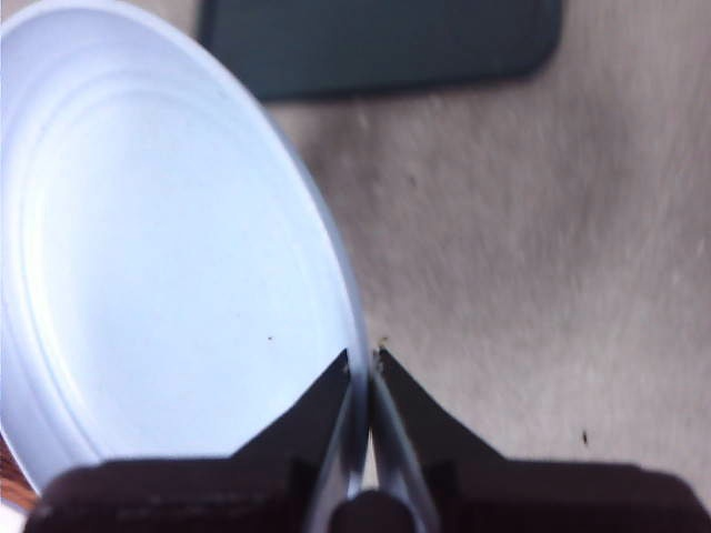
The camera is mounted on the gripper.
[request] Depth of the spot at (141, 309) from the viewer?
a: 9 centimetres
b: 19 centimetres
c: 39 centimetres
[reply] b
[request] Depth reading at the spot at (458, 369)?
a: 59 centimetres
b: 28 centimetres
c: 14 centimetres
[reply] b
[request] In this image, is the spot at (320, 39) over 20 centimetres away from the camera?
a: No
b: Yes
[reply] b
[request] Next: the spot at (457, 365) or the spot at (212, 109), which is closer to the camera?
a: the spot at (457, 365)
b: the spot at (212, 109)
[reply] b
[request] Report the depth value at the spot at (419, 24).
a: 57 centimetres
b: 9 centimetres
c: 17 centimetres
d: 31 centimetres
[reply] d
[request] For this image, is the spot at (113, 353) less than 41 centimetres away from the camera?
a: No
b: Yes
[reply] b
